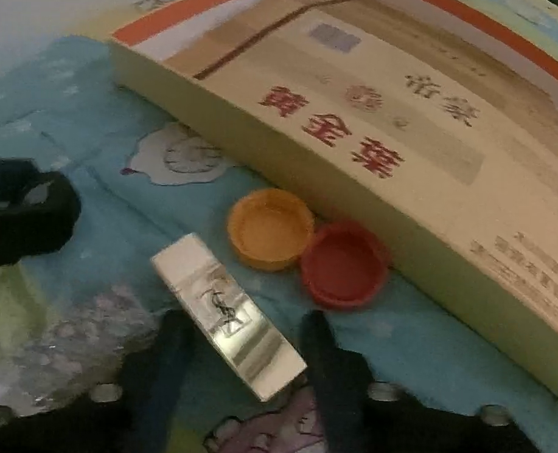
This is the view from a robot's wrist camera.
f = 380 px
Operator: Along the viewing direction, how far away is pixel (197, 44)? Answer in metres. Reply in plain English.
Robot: From the viewpoint of this photo, pixel (197, 44) is 0.209 m away.
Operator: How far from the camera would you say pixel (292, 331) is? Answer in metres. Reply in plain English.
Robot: The distance from the camera to pixel (292, 331) is 0.126 m.
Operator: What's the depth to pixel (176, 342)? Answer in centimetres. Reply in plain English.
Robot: The camera sees pixel (176, 342) at a depth of 9.9 cm.
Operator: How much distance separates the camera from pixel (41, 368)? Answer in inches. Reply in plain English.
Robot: Pixel (41, 368) sits 3.7 in from the camera.
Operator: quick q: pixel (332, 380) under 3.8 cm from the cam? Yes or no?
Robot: No.
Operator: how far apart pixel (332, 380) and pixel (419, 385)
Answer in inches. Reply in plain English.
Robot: The distance separating pixel (332, 380) and pixel (419, 385) is roughly 2.0 in.
